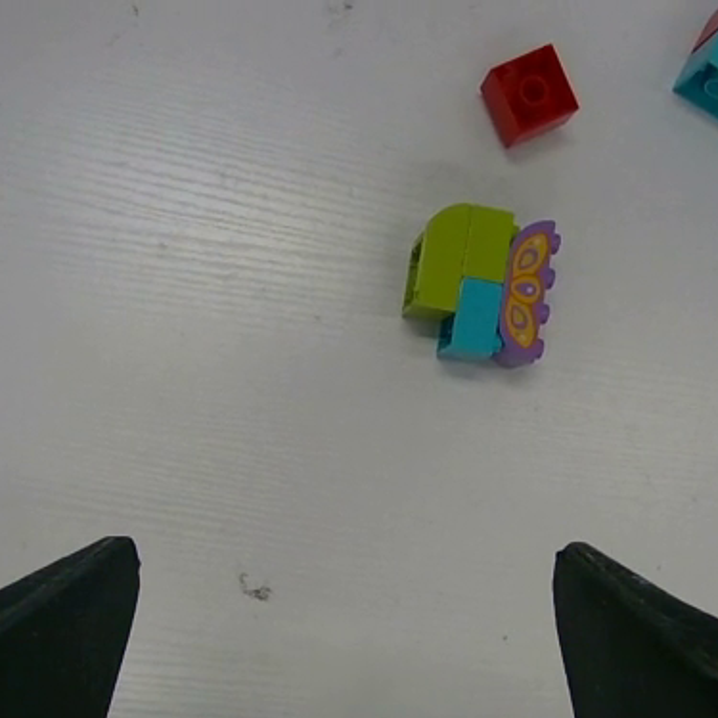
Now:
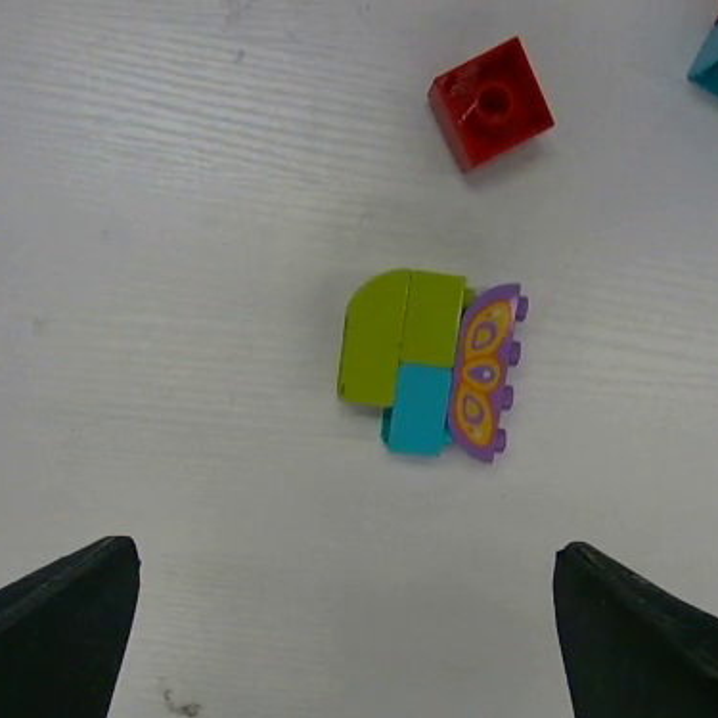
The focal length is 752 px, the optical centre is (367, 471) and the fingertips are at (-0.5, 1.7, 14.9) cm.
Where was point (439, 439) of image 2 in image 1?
[491, 341]
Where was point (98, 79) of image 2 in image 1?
[228, 62]
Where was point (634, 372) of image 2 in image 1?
[641, 308]
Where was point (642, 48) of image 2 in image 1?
[639, 67]
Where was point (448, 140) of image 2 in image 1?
[495, 122]
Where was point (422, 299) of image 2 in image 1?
[480, 227]
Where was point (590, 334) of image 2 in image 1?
[606, 276]
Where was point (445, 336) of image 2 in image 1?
[497, 257]
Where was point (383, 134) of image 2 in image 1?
[445, 117]
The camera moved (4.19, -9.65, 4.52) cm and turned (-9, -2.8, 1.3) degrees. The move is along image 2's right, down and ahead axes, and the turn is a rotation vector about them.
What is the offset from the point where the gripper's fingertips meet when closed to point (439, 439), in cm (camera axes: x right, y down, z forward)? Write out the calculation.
In image 1: (491, 341)
Lens distortion: small
Corrected for the turn = (491, 341) rotated by (9, 2.8, -1.3) degrees = (531, 210)
Disparity in y = 210 - 439 = -229 px
Pixels from centre = 210 - 471 = -261 px
Depth = (focal length * move down - pixels from centre * move ahead) / disparity = (752 * (-9.65) - (-261) * 4.52) / (-229) = (-7256.8 - (-1179.72)) / (-229) = -6077.08 / (-229) = 26.5 cm
Right of the camera = (x - centre x) * depth / focal length = (439 - 367) * 26.5 / 752 = 2.5 cm
Down from the camera = (y - centre y) * depth / focal length = (439 - 471) * 26.5 / 752 = -1.1 cm
Offset = (right, down, depth) - fingertips = (2.5, -1.1, 26.5) - (-0.5, 1.7, 14.9) = (3.0, -2.8, 11.6) cm
Would the fingertips close on that exact spot? no
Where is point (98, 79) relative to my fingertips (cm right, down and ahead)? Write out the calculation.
In image 1: (228, 62)
Lens distortion: small
Corrected for the turn = (228, 62) rotated by (9, 2.8, -1.3) degrees = (241, -99)
Disparity in y = -99 - 79 = -178 px
Pixels from centre = -99 - 471 = -570 px
Depth = (focal length * move down - pixels from centre * move ahead) / disparity = (752 * (-9.65) - (-570) * 4.52) / (-178) = (-7256.8 - (-2576.4)) / (-178) = -4680.4 / (-178) = 26.3 cm
Right of the camera: about -9.5 cm
Down from the camera: about -13.9 cm
Offset = (right, down, depth) - fingertips = (-9.5, -13.9, 26.3) - (-0.5, 1.7, 14.9) = (-9.0, -15.6, 11.4) cm
Would the fingertips close on that exact spot? no
